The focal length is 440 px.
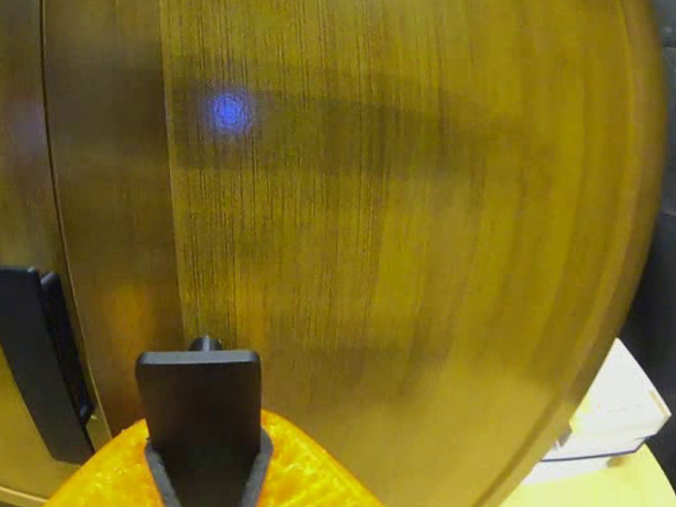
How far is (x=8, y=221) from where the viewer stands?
10.5 cm

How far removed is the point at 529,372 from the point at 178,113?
0.187 metres

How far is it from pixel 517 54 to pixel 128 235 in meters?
0.143

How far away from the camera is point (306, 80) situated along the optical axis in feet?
0.377

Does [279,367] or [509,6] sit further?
[279,367]

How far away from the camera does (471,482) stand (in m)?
0.214

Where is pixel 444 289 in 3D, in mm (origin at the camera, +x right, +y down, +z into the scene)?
(39, 15, 153)

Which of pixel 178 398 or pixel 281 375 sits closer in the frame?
pixel 178 398

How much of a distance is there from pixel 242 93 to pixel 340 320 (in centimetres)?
9.1

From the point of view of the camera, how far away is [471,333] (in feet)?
0.538

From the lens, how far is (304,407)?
0.166m

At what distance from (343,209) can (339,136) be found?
0.025m

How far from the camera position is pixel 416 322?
157 millimetres

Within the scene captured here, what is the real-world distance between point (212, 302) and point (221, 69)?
0.277 feet

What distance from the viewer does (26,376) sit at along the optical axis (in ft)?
0.408

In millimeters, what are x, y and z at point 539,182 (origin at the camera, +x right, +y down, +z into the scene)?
(74, -26, 142)

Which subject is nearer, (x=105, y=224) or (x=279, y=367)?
(x=105, y=224)

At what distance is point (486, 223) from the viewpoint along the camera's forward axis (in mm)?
145

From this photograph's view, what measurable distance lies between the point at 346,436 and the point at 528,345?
0.296 feet

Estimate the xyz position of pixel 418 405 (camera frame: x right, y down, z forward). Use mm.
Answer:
(39, 74, 177)

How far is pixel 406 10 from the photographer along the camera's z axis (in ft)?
0.363
